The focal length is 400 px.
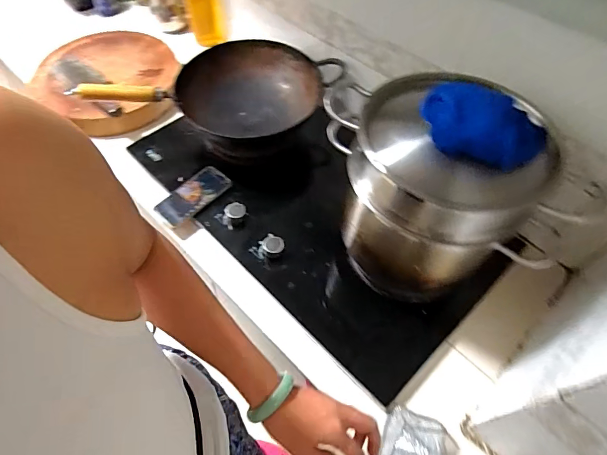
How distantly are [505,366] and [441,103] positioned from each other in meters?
0.465

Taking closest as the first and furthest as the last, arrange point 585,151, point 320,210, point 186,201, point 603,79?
point 603,79 → point 585,151 → point 186,201 → point 320,210

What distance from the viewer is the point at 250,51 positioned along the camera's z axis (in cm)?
94.0

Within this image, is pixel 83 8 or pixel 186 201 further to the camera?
pixel 83 8

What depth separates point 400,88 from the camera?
62.8 centimetres

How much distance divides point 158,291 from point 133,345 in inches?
8.03

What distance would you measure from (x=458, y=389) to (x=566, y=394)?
0.257 meters

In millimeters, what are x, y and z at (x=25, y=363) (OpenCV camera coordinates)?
(-113, 55, 151)

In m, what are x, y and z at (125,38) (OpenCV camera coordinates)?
(-0.503, -0.531, 1.094)

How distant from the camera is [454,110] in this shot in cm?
52.3

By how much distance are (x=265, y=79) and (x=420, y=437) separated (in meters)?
0.805

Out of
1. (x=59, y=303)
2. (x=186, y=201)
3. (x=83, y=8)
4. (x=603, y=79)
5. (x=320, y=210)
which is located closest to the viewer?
(x=59, y=303)

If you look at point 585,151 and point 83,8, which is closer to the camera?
point 585,151

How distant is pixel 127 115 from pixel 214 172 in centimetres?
28.2

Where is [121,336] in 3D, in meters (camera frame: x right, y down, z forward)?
(-0.094, 0.056, 0.196)

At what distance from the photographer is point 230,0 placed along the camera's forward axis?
1.104 m

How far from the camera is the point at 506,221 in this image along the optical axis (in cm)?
52.9

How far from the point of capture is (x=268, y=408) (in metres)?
0.410

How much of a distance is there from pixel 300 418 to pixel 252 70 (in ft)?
2.604

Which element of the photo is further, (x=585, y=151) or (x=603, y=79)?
(x=585, y=151)

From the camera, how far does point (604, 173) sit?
0.653m

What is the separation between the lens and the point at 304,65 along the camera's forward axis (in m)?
0.947

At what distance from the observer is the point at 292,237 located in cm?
98.5
